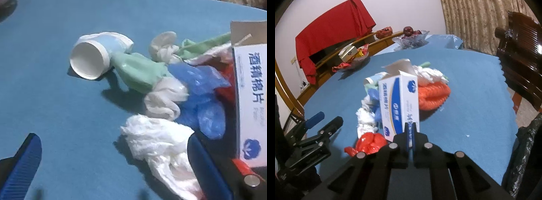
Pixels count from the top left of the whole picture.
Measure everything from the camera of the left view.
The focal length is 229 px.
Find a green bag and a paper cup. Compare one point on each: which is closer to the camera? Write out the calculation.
Green bag: at (140, 71), depth ≈ 22.1 cm
Paper cup: at (93, 57), depth ≈ 28.6 cm
Comparison: 22.1 < 28.6
Closer: green bag
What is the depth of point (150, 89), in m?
0.213
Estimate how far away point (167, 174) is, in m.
0.158
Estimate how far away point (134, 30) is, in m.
0.411
